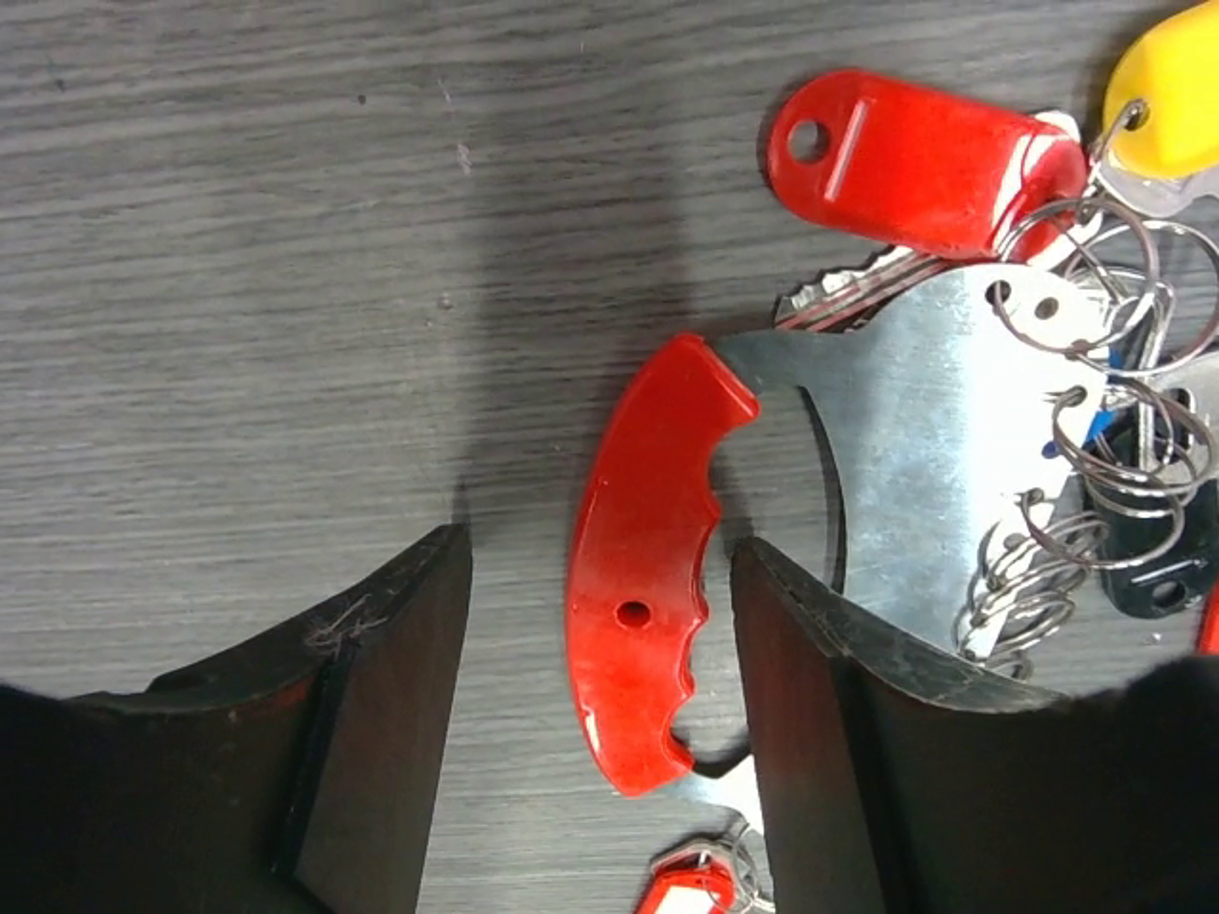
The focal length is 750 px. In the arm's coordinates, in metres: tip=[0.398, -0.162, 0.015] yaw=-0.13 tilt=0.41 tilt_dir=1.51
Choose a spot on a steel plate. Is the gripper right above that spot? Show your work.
Steel plate: pixel (934, 438)
Where the gripper would land: (599, 545)
Offset right in the picture ≈ 0.060 m
Offset up in the picture ≈ 0.027 m
Picture right, in the arm's axes = (cos(yaw), sin(yaw)) = (cos(-0.13), sin(-0.13)) = (0.992, -0.130)
Picture up, in the arm's axes = (-sin(yaw), cos(yaw)) = (0.130, 0.992)
Move = offset right × picture right + offset up × picture up = 0.060 × (0.992, -0.130) + 0.027 × (0.130, 0.992) = (0.063, 0.019) m
Goal = tip + move = (0.398, -0.162) + (0.063, 0.019) = (0.461, -0.143) m
Length of the move = √(0.063² + 0.019²) = 0.066 m
Lined up (within 0.02 m)? 0.066 ≥ 0.02, so no
